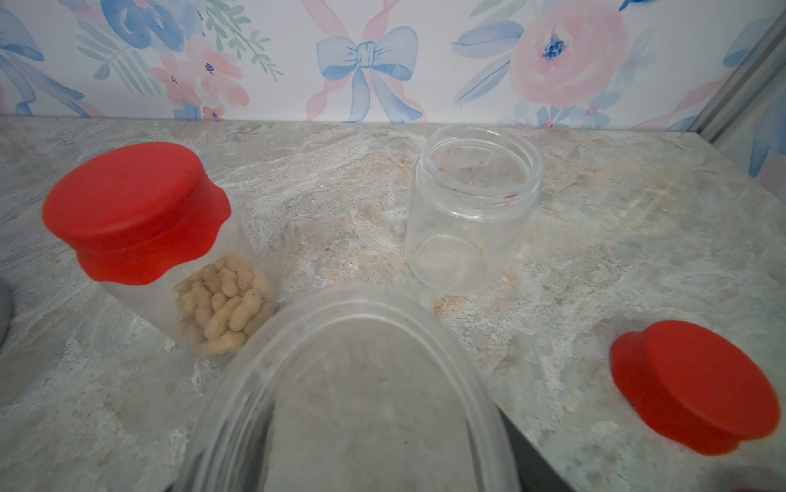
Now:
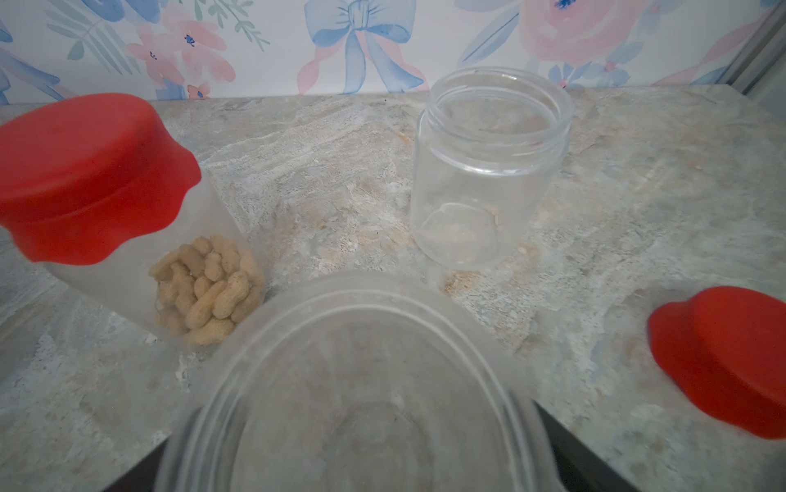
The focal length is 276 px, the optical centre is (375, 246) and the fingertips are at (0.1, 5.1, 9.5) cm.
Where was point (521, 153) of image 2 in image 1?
[498, 204]
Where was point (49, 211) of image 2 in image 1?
[119, 244]
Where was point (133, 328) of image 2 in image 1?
[152, 335]
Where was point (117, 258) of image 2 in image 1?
[163, 280]
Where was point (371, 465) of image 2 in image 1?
[365, 466]
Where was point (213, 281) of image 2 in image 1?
[229, 297]
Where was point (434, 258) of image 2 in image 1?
[425, 283]
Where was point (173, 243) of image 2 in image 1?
[205, 267]
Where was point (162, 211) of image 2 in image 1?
[202, 242]
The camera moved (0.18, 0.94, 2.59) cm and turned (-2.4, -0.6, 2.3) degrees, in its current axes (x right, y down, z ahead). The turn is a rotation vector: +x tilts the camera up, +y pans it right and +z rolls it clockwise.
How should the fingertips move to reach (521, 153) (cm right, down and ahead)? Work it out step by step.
In image 1: (498, 204)
Lens distortion: small, but non-square pixels can throw off triangulation
Depth ~ 13.7 cm
Right of the camera ~ 7.3 cm
Down from the camera ~ -4.3 cm
Offset = (right, down, depth) - fingertips = (7.3, -4.3, 13.7) - (0.1, 5.1, 9.5) = (7.2, -9.4, 4.2) cm
Between the fingers? no
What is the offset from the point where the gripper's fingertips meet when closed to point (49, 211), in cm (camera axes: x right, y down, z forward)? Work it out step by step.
In image 1: (119, 244)
Lens distortion: small
Without the rotation = (119, 244) rotated by (2.4, 0.6, -2.3) degrees = (124, 243)
Disparity in x = 124 - 49 = 75 px
Pixels from centre = 124 - 375 = -251 px
Depth = (focal length * move right - pixels from centre * move ahead) / disparity = (276 * 0.18 - (-251) * 2.59) / 75 = (49.68 - (-650.09)) / 75 = 699.77 / 75 = 9.3 cm
Right of the camera = (x - centre x) * depth / focal length = (49 - 375) * 9.3 / 276 = -11.0 cm
Down from the camera = (y - centre y) * depth / focal length = (211 - 246) * 9.3 / 276 = -1.2 cm
Offset = (right, down, depth) - fingertips = (-11.0, -1.2, 9.3) - (0.1, 5.1, 9.5) = (-11.1, -6.3, -0.2) cm
Between the fingers? no
